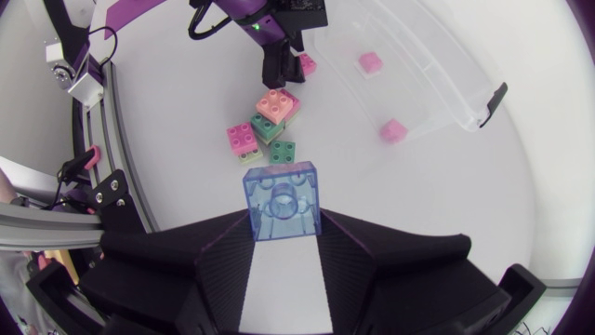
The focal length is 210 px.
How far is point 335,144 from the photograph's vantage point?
30.2 cm

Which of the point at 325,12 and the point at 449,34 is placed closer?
the point at 325,12

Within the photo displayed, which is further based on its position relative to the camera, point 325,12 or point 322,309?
point 322,309

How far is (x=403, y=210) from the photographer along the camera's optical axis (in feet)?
0.93

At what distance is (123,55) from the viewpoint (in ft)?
1.07

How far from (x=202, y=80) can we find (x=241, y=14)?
16.9 cm

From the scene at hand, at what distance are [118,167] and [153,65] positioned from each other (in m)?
0.21

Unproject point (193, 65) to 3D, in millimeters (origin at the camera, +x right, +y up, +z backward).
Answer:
(-169, 162, -323)

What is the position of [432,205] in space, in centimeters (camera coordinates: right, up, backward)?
(24.0, -8.1, -28.8)

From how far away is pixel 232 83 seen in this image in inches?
12.49

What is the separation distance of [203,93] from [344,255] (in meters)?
0.32

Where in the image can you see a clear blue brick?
[283, 197]

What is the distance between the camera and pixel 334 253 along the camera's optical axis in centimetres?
7.2

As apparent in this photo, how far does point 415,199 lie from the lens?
28.9 cm

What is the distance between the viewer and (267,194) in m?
0.09

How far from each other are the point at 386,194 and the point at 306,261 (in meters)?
0.15

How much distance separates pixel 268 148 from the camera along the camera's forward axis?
0.967 feet

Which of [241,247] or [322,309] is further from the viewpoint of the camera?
[322,309]
